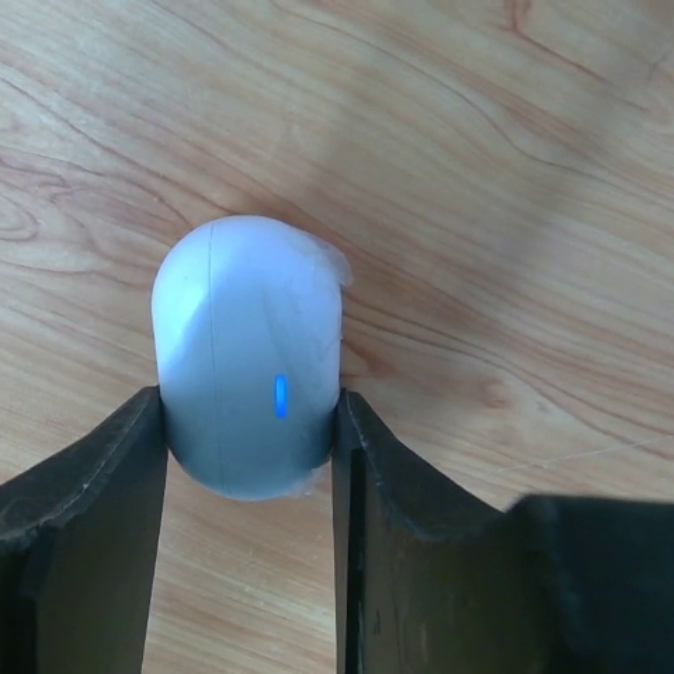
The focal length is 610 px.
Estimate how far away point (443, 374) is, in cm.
14.5
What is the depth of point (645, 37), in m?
0.110
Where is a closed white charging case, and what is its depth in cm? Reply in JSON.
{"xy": [249, 353], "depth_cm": 12.4}
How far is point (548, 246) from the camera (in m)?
0.129
